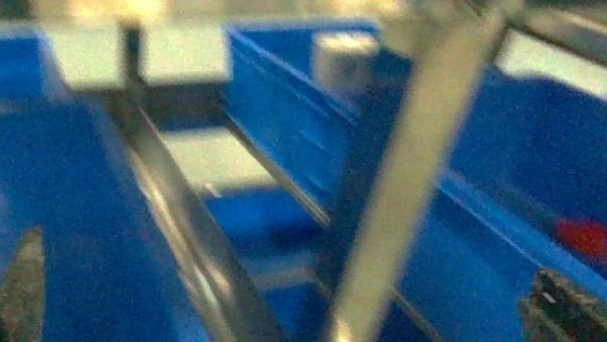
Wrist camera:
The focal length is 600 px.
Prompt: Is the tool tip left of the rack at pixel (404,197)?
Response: Yep

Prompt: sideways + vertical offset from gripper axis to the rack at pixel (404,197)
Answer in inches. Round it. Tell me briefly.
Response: The gripper should go 3 inches right and 4 inches down.

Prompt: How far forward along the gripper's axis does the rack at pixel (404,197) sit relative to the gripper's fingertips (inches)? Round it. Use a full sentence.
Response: Depth-wise, along the approach, the rack at pixel (404,197) lies in front of the fingers by 7 inches.

